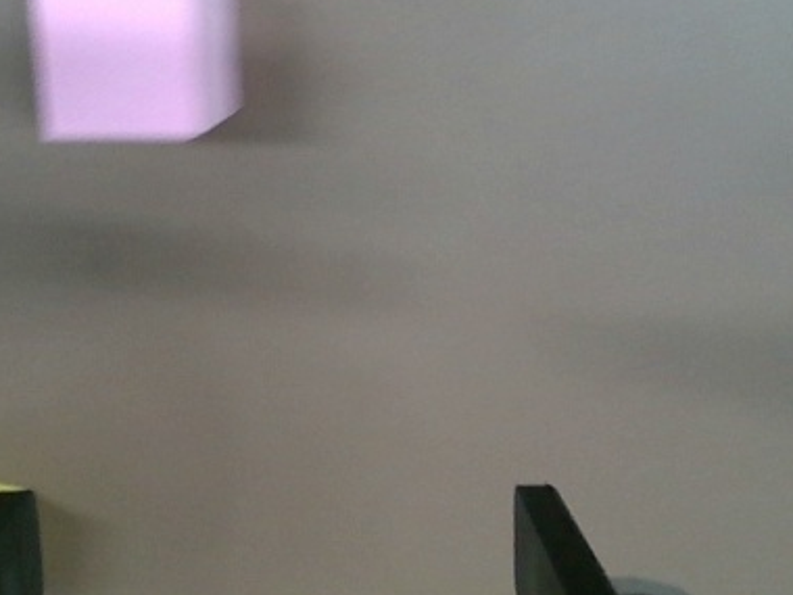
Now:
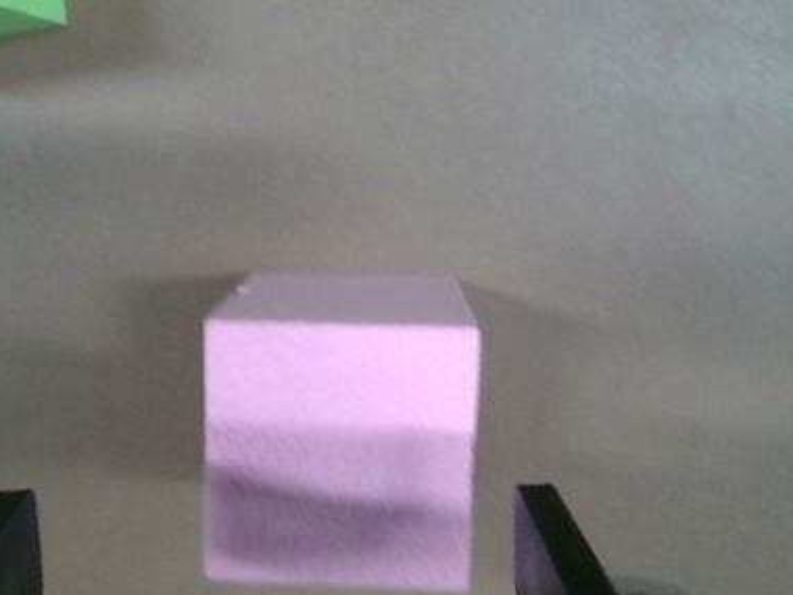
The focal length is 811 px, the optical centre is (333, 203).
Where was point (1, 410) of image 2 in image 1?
out of view
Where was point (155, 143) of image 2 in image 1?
out of view
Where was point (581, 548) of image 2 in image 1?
on the gripper
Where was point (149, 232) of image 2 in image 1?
out of view
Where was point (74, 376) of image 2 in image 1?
out of view
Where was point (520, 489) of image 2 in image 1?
on the gripper
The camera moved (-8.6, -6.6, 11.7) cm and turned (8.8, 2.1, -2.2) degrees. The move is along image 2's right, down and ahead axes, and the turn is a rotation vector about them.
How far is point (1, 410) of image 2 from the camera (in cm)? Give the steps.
Match in image 1: out of view, so can't triangulate
Depth by eye ≈ 24.2 cm
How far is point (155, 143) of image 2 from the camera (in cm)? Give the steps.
Match in image 1: out of view, so can't triangulate
Depth by eye ≈ 23.0 cm
